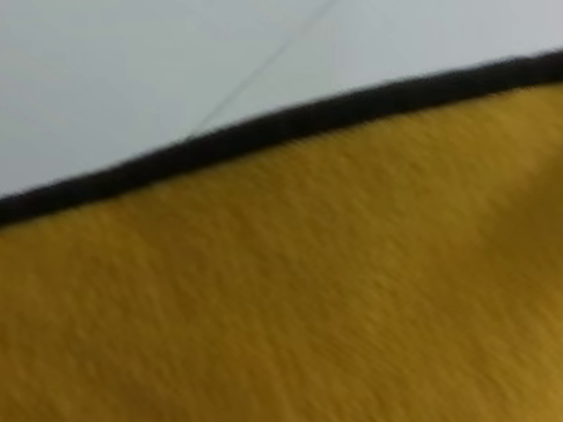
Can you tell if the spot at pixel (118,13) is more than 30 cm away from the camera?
Yes

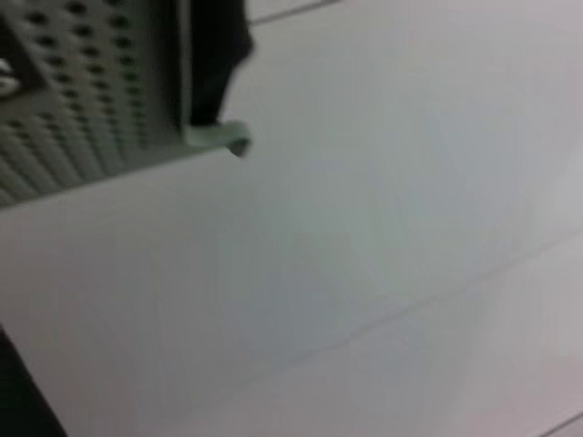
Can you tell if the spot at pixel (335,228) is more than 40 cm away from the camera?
Yes

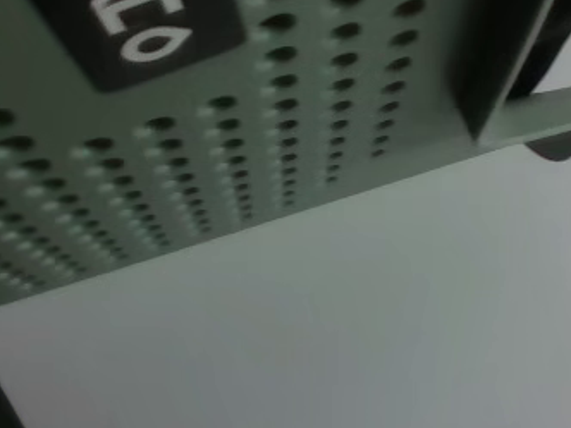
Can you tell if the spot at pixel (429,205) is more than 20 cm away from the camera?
Yes

